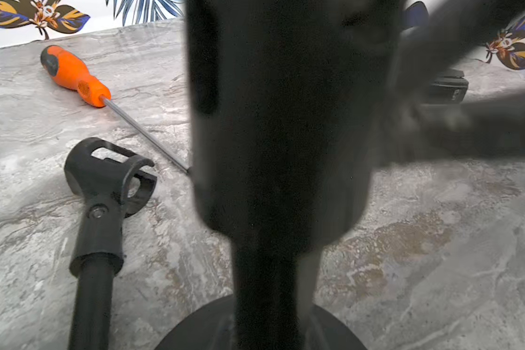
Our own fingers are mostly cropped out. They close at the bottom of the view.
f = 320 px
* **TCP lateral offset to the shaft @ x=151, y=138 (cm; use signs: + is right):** -10.1
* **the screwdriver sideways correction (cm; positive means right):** -20.0
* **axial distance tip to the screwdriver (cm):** 25.2
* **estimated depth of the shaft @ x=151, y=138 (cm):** 26.6
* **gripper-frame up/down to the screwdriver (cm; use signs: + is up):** +1.7
